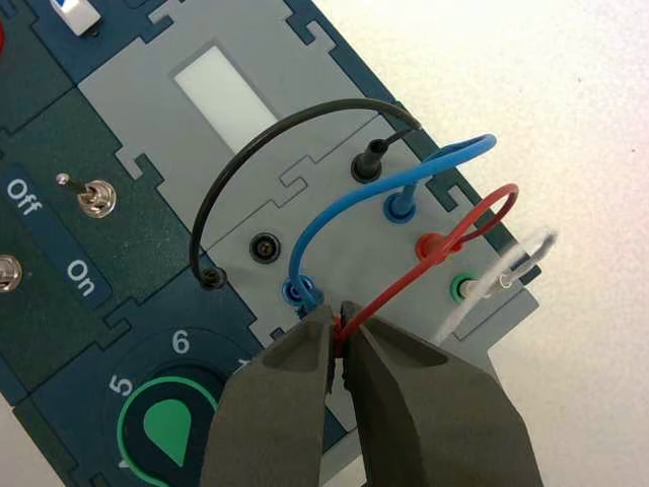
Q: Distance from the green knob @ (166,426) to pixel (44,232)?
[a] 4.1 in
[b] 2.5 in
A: a
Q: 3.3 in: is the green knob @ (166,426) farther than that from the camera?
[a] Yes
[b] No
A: a
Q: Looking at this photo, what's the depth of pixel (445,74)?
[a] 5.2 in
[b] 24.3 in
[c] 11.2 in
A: c
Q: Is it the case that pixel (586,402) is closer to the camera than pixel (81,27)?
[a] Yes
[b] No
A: b
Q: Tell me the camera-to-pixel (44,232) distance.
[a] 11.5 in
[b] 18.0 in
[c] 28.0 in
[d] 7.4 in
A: d
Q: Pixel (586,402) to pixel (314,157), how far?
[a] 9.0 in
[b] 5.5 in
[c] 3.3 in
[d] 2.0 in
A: a
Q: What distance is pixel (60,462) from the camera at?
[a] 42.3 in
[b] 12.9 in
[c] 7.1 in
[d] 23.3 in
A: c
